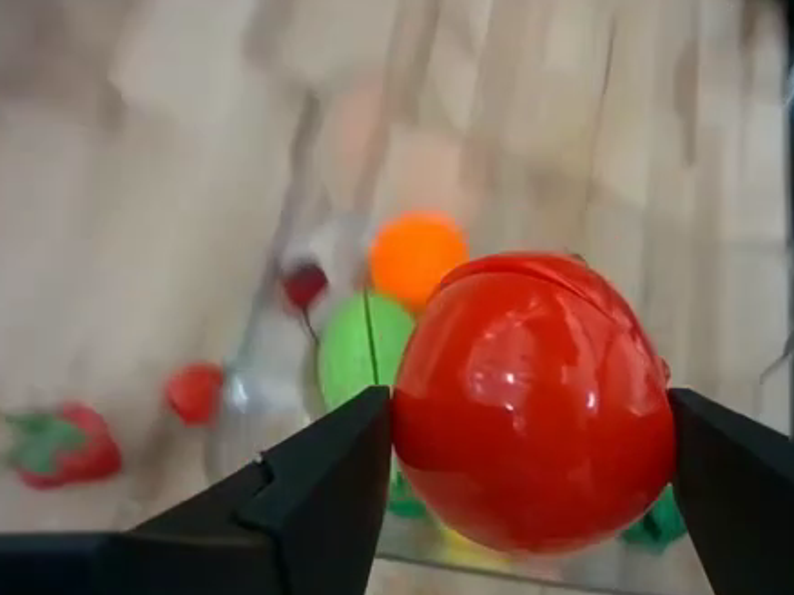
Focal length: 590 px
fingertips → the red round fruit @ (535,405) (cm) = 1.5
